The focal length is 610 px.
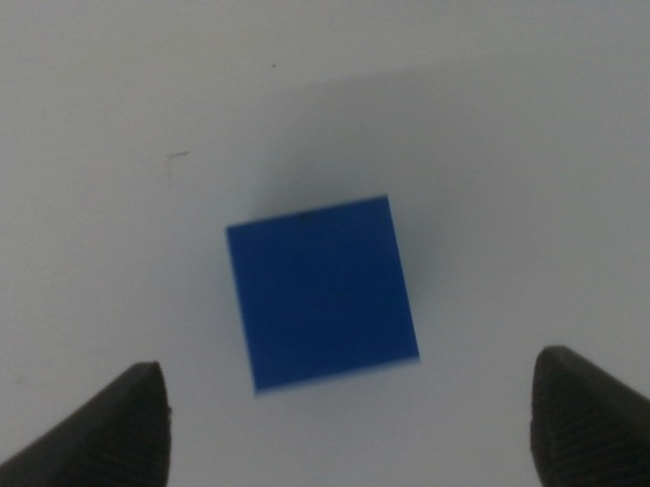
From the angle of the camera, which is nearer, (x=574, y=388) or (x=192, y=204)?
(x=574, y=388)

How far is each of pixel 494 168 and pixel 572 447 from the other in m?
0.155

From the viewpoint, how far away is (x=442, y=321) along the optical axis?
9.34 inches

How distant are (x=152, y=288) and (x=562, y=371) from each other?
6.63 inches

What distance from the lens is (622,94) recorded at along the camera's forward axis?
244mm

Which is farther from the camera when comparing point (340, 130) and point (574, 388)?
point (340, 130)

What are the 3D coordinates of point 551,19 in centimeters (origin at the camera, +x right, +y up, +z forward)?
(9.0, 8.9, 24.4)

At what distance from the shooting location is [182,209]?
0.236 metres

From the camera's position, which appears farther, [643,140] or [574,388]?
[643,140]

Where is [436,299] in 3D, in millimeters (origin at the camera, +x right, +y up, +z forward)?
(43, -22, 237)

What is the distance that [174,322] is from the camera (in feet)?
0.768

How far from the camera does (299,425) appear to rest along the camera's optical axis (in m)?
0.234

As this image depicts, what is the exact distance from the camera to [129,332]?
233mm

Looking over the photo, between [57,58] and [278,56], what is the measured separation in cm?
8.4

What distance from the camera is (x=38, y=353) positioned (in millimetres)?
232

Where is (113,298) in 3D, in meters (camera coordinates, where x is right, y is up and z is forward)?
(-0.080, -0.021, 0.234)

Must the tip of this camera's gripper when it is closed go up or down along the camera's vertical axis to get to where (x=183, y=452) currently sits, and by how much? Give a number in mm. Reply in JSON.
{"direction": "down", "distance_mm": 48}

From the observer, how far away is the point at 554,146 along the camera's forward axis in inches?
9.52

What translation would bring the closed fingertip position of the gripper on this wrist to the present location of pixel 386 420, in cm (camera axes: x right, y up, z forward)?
(1.8, -3.7, 11.6)

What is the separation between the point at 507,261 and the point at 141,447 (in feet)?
0.561

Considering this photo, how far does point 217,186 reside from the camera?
0.776 ft

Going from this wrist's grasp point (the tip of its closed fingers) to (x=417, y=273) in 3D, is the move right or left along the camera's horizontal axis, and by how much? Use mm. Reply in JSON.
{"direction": "right", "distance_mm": 30}

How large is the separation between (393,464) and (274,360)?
8.2cm

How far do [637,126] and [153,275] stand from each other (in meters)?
0.198

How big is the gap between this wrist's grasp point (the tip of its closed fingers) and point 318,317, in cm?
6.6
